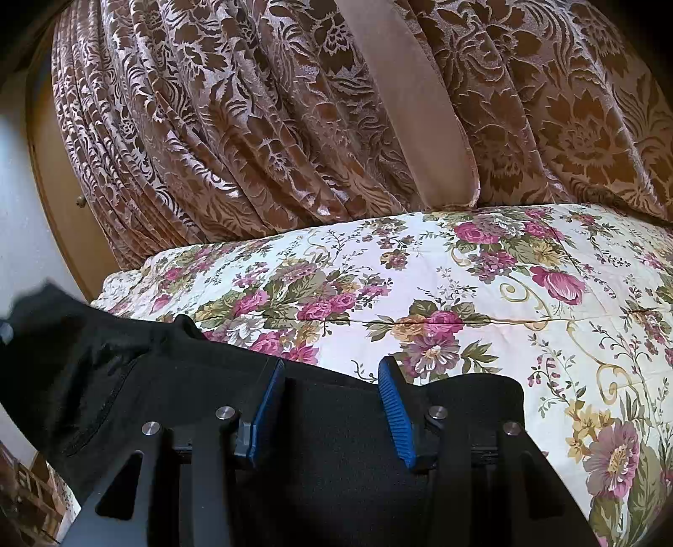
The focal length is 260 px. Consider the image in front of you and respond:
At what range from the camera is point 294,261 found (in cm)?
36.6

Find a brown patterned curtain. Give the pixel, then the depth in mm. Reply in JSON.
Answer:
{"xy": [261, 126], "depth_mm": 387}

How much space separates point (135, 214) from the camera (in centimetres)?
56.4

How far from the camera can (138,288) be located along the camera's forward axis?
53.8 cm

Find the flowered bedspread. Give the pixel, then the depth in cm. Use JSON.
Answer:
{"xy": [484, 295], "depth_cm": 20.7}

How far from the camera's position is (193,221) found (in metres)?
0.60

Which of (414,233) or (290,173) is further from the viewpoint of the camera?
(290,173)

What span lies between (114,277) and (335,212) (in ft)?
2.82

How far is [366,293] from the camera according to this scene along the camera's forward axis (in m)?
0.26

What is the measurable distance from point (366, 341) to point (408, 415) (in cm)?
12.5

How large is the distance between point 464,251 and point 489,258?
0.108ft

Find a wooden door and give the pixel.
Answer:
(59, 177)

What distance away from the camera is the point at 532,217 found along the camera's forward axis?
0.944 feet

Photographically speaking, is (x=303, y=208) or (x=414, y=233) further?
(x=303, y=208)

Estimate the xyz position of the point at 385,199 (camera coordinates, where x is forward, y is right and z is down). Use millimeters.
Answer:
(411, 92, -158)

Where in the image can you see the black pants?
[337,463]

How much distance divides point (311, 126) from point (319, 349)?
1.188 feet

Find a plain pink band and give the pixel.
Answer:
(404, 105)

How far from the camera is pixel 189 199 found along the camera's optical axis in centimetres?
51.8

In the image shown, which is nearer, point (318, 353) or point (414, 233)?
point (318, 353)

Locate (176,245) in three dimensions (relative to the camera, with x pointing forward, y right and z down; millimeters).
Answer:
(641, -447, -138)

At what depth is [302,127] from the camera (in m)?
0.38
